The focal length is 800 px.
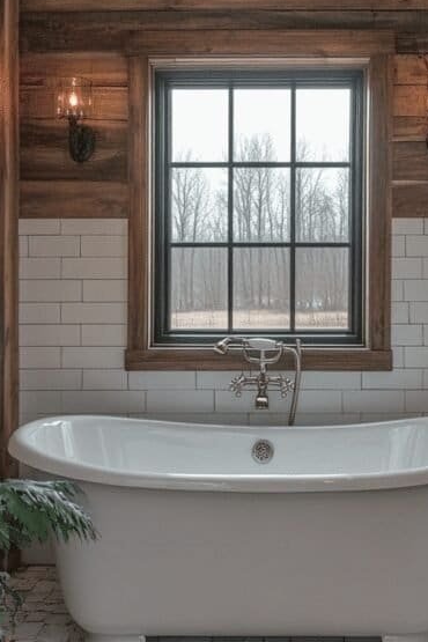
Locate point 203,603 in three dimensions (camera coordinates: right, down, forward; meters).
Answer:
(-0.03, 0.92, 2.65)

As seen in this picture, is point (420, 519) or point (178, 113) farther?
point (178, 113)

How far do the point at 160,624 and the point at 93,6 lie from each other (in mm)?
2580

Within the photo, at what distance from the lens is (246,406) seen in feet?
11.7

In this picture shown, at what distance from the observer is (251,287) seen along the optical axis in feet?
12.3

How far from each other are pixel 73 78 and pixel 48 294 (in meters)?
0.96

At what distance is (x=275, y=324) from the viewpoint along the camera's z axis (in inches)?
147

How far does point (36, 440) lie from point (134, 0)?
6.39 ft

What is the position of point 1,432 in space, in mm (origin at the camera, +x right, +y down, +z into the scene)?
(-894, 469, 3458)

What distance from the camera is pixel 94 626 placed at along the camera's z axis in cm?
269

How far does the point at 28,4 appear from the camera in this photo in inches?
141

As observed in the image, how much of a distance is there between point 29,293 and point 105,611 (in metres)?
1.53

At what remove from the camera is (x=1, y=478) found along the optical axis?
3.43 metres

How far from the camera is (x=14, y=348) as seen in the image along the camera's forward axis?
3617 mm

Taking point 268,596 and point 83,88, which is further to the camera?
point 83,88

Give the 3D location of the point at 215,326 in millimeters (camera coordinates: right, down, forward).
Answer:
(10, 27, 3756)

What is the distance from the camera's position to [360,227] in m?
3.66

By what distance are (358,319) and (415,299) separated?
30 centimetres

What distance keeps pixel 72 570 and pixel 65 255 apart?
1474 mm

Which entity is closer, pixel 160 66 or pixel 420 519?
pixel 420 519

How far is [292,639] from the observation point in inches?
112
